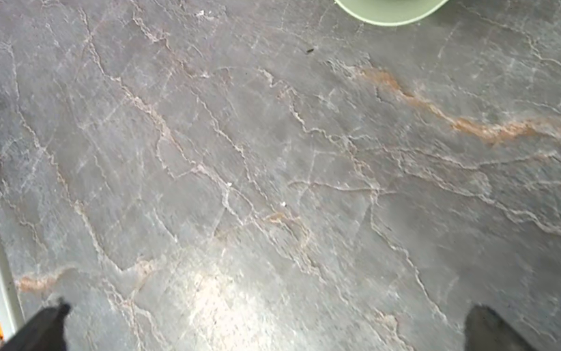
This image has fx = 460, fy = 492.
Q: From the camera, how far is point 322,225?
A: Approximately 23.9 centimetres.
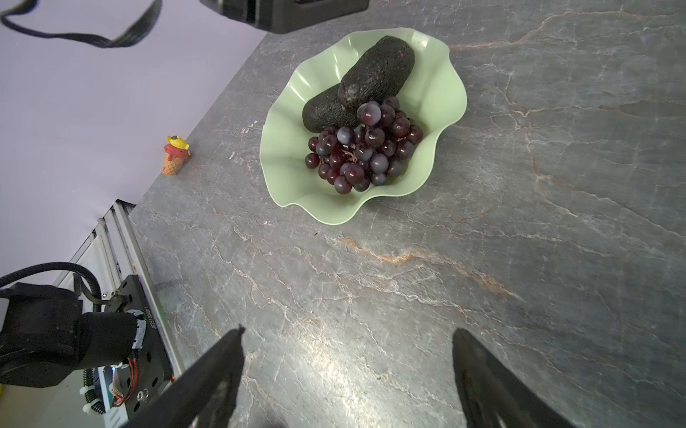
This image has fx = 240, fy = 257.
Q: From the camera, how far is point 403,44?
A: Approximately 23.9 centimetres.
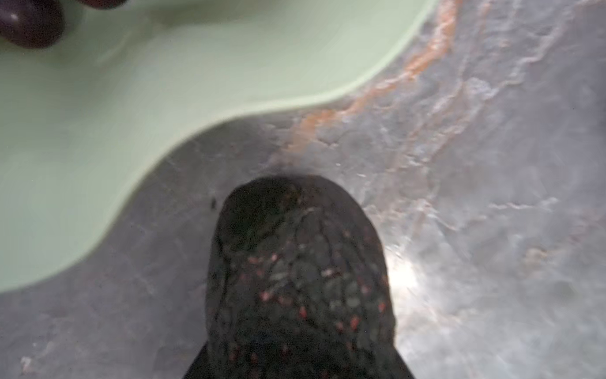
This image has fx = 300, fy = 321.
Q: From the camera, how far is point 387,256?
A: Approximately 12.1 centimetres.
